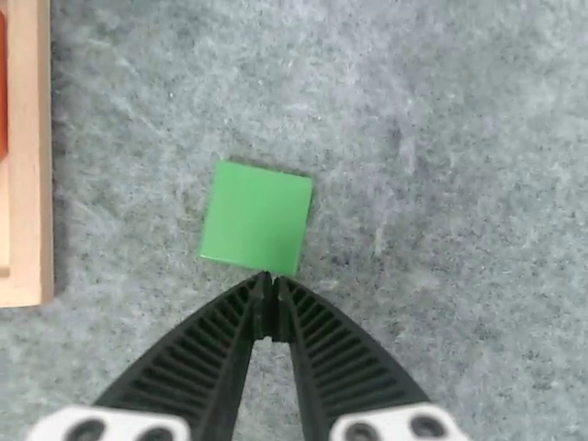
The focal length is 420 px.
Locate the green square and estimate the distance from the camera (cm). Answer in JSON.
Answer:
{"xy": [257, 219], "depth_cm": 15.0}

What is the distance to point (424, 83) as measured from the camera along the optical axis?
0.537 feet

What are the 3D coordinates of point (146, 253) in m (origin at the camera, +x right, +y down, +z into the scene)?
(-0.051, 0.013, 0.148)

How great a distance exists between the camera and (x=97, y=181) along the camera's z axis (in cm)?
14.6

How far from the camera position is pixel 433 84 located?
164mm

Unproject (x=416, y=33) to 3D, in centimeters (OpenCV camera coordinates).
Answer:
(5.0, -7.2, 16.4)

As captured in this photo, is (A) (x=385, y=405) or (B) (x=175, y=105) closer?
(A) (x=385, y=405)

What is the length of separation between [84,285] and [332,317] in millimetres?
89

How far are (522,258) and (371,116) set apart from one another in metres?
0.083

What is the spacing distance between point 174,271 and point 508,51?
15.6 centimetres

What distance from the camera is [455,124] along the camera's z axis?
0.540 feet

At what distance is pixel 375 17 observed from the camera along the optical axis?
0.163 meters

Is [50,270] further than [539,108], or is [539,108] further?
[539,108]

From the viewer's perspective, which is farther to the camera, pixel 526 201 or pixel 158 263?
pixel 526 201

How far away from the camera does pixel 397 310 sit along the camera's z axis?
0.159 meters

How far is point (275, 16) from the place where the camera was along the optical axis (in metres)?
0.158

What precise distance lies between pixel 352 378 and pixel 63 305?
10.6 cm

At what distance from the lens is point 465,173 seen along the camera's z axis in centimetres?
16.5
